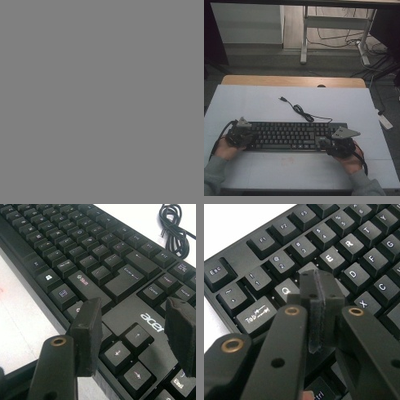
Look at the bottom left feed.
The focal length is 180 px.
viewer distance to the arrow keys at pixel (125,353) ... 5 inches
